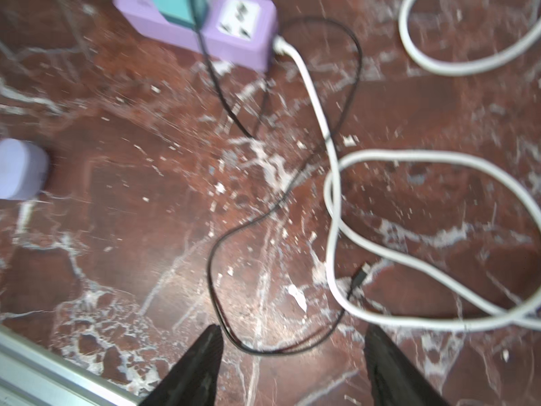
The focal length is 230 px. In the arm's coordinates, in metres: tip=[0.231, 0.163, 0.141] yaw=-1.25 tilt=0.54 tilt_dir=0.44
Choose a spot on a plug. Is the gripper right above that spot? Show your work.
Plug: pixel (359, 276)
Spot straight below the gripper: (302, 267)
Offset right in the picture ≈ 0.056 m
Offset up in the picture ≈ -0.006 m
Picture right, in the arm's axes = (cos(yaw), sin(yaw)) = (cos(-1.25), sin(-1.25)) = (0.315, -0.949)
Picture up, in the arm's axes = (-sin(yaw), cos(yaw)) = (0.949, 0.315)
Move = offset right · picture right + offset up · picture up = 0.056 · (0.315, -0.949) + (-0.006) · (0.949, 0.315) = (0.012, -0.055) m
Target = tip + move = (0.231, 0.163) + (0.012, -0.055) = (0.243, 0.108) m
Distance to move = √(0.012² + (-0.055)²) = 0.056 m
Lined up (within 0.02 m)? 0.056 ≥ 0.02, so no
